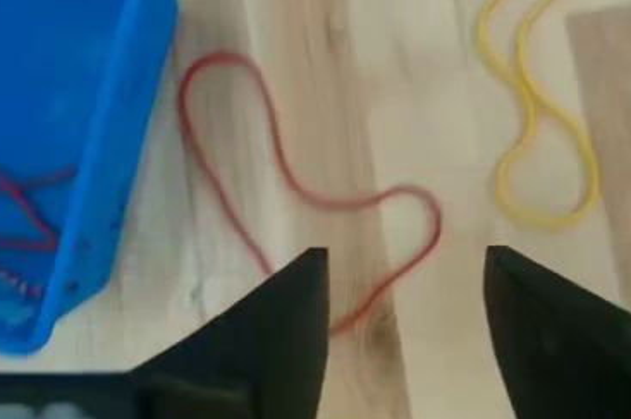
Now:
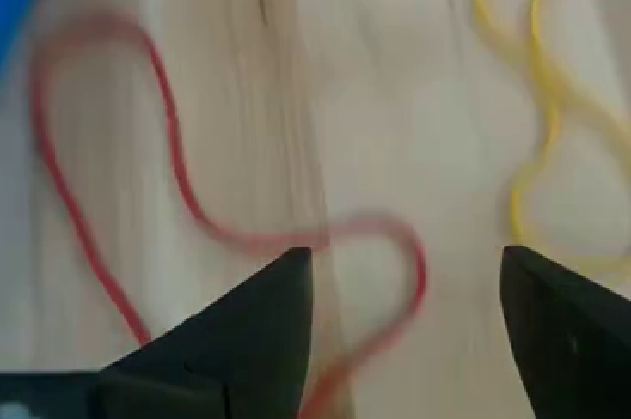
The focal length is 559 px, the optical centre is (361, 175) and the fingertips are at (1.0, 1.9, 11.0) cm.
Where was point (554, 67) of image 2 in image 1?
[533, 81]
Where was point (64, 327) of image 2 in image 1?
[214, 257]
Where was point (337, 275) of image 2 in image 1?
[384, 222]
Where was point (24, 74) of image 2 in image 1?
[173, 90]
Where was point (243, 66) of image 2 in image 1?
[318, 83]
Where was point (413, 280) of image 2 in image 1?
[433, 225]
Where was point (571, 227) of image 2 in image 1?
[538, 193]
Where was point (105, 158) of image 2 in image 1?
[231, 148]
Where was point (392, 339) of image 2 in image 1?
[420, 263]
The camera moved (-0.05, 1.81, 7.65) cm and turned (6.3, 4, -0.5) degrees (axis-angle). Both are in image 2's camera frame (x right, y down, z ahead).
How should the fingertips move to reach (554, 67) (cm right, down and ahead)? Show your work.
Match in image 1: (533, 81)
Lens distortion: small
With the camera's turn undone = (533, 81) rotated by (-6.3, -4, 0.5) degrees = (490, 146)
Parallax in y = 146 − 67 = 79 px
Pixels from centre = 146 − 175 = -29 px
Depth = (focal length × move down − pixels from centre × move ahead) ÷ parallax = (559 × 1.81 − (-29) × 7.65) ÷ 79 = (1011.79 − (-221.85)) ÷ 79 = 1233.64 ÷ 79 = 15.6 cm
Right of the camera = (x − centre x) × depth ÷ focal length = (554 − 361) × 15.6 ÷ 559 = 5.4 cm
Down from the camera = (y − centre y) × depth ÷ focal length = (67 − 175) × 15.6 ÷ 559 = -3.0 cm
Offset = (right, down, depth) − fingertips = (5.4, -3.0, 15.6) − (1.0, 1.9, 11.0) = (4.4, -4.9, 4.6) cm
Would closing now pinch that exact spot? no
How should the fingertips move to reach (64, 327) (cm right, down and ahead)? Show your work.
Match in image 1: (214, 257)
Lens distortion: small
With the camera's turn undone = (214, 257) rotated by (-6.3, -4, 0.5) degrees = (166, 322)
Parallax in x = 166 − 64 = 102 px
Pixels from centre = 166 − 361 = -195 px
Depth = (focal length × move right − pixels from centre × move ahead) ÷ parallax = (559 × (-0.05) − (-195) × 7.65) ÷ 102 = (-27.95 − (-1491.75)) ÷ 102 = 1463.8 ÷ 102 = 14.4 cm
Right of the camera = (x − centre x) × depth ÷ focal length = (64 − 361) × 14.4 ÷ 559 = -7.7 cm
Down from the camera = (y − centre y) × depth ÷ focal length = (327 − 175) × 14.4 ÷ 559 = 3.9 cm
Offset = (right, down, depth) − fingertips = (-7.7, 3.9, 14.4) − (1.0, 1.9, 11.0) = (-8.7, 2.0, 3.4) cm
Would closing now pinch that exact spot? no
